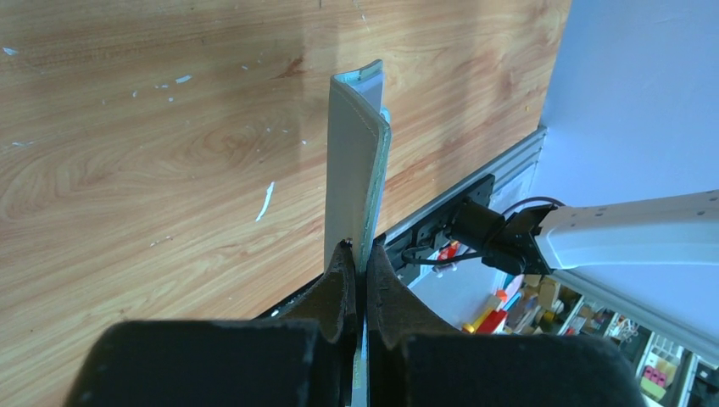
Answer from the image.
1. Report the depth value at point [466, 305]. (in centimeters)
80
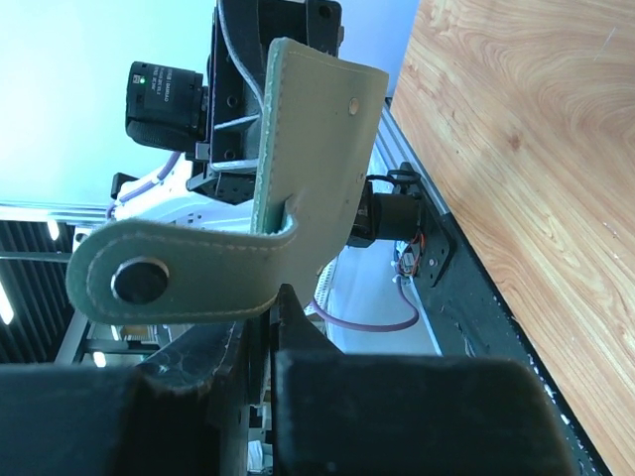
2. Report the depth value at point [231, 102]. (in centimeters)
24
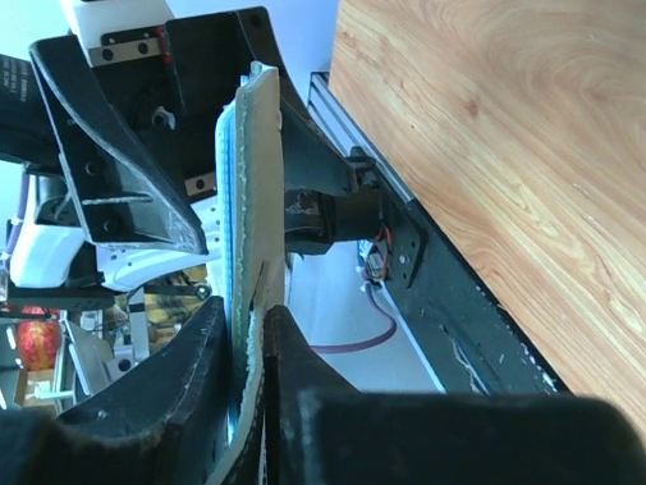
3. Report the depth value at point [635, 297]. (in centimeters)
32
